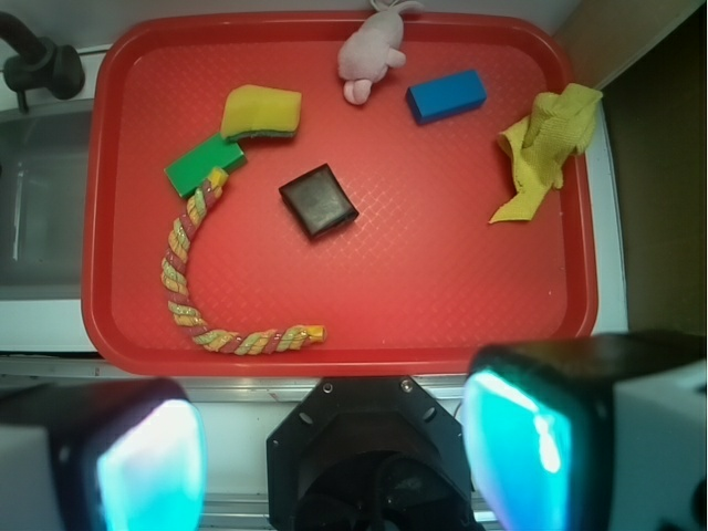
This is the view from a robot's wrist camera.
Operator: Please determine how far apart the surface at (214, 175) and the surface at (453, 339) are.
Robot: 9.5in
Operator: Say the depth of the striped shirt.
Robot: striped shirt not found
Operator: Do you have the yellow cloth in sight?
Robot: yes
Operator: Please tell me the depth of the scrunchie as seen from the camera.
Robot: not in this picture
